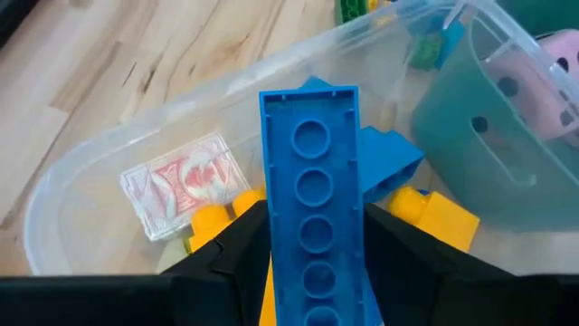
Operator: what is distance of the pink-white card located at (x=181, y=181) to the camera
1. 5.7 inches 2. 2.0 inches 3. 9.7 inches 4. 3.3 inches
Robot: 3
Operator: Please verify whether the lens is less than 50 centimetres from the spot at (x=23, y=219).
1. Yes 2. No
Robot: 1
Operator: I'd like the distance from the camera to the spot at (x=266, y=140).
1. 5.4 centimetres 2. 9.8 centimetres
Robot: 2
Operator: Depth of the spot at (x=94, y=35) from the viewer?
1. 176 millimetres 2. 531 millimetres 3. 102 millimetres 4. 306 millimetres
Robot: 4
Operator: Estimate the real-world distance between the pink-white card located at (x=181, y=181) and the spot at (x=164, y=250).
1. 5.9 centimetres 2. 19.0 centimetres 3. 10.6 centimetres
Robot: 1
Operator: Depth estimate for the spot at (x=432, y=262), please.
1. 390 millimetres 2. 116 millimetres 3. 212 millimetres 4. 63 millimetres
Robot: 4
